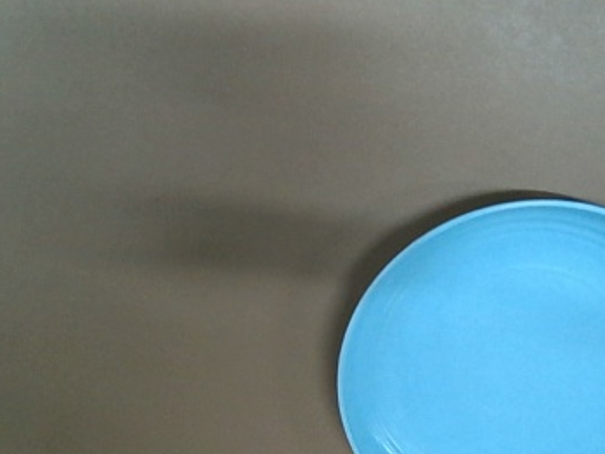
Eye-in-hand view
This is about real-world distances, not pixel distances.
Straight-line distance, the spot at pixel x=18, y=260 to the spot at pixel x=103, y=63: 117 mm.
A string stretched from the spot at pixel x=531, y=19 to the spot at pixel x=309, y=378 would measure 216 mm.
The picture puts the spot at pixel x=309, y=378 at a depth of 368 mm.
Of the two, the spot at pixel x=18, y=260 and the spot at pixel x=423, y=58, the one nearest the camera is the spot at pixel x=423, y=58.
